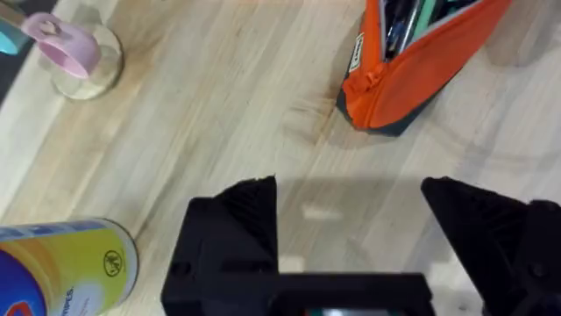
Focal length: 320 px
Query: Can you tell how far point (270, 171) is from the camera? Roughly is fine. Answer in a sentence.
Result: The z-distance from the camera to point (270, 171) is 14 in.
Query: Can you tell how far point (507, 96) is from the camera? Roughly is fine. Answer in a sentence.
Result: The distance from the camera to point (507, 96) is 13 in.
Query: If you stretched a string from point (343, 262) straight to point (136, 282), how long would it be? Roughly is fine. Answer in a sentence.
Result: Measured in 3D, the distance from point (343, 262) to point (136, 282) is 9 in.
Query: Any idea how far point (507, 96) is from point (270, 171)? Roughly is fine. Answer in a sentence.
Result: The actual distance between point (507, 96) and point (270, 171) is close to 10 in.
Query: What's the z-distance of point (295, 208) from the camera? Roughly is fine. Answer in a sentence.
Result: The z-distance from the camera to point (295, 208) is 14 in.
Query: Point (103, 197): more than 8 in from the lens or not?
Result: yes
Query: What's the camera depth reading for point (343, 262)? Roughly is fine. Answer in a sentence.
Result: The range from the camera to point (343, 262) is 13 in.
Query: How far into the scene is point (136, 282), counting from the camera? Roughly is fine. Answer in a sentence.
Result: The distance from the camera to point (136, 282) is 15 in.
